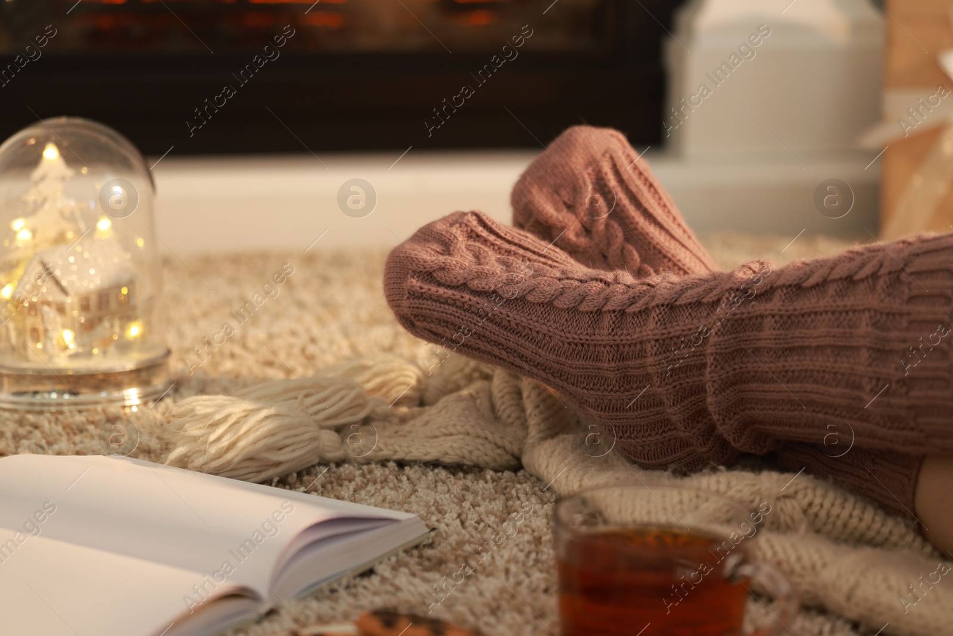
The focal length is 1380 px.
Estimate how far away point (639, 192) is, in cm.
78.8
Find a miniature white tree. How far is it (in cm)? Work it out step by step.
Position in the image: (49, 205)
Edge pixels: (43, 249), (55, 146)
Apparent span = √((55 - 43)² + (249 - 146)²) = 104 px
True span ≈ 6.1 cm
Distance = focal length · true span / apparent span = 1380 · 6.1 / 104 = 80.9 cm
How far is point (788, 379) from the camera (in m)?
0.611
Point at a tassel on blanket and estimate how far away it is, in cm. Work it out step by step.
Position in the image: (289, 419)
Edge pixels: (169, 455), (422, 381)
Apparent span = √((422 - 169)² + (455 - 381)²) = 264 px
True span ≈ 13.4 cm
Distance = focal length · true span / apparent span = 1380 · 13.4 / 264 = 70.0 cm
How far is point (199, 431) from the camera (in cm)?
68.3
